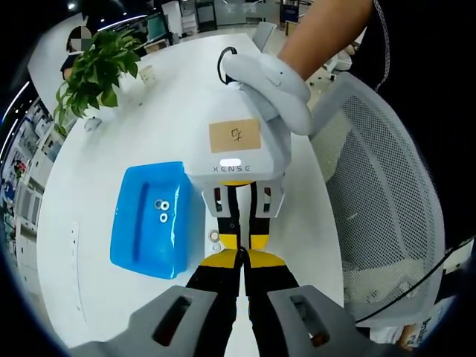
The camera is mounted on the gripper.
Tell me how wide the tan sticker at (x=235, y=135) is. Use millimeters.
Approximately 14 mm
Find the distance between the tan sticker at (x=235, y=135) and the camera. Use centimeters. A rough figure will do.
Approximately 7 cm
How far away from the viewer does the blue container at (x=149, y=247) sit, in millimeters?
Approximately 209 mm
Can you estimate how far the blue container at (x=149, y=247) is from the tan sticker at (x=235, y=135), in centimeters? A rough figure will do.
Approximately 24 cm
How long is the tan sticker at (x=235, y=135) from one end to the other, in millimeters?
Approximately 24 mm
